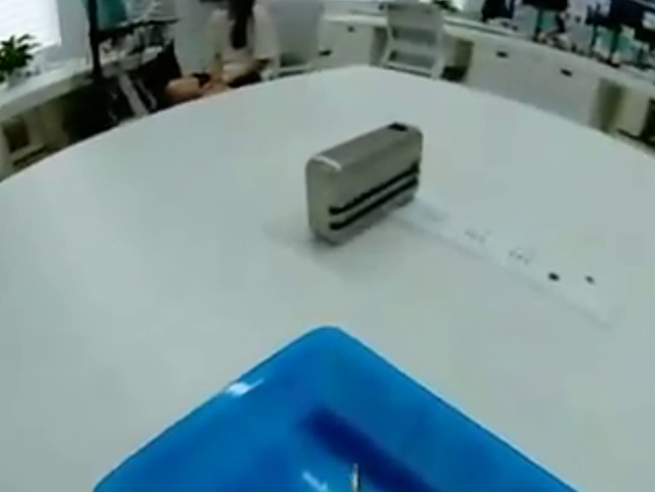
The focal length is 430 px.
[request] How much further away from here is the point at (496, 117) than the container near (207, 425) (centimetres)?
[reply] Around 51.1 centimeters.
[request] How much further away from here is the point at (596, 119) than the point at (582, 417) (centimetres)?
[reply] Around 185.3 centimeters.
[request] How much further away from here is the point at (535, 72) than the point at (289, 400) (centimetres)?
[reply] Around 187.9 centimeters.
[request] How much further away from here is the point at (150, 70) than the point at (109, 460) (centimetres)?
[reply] Around 184.6 centimeters.
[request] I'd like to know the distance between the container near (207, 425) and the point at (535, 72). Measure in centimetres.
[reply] Around 246.3 centimeters.
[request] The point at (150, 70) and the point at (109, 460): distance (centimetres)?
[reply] Around 227.4 centimeters.
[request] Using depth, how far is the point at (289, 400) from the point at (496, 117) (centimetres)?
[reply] Around 62.7 centimeters.
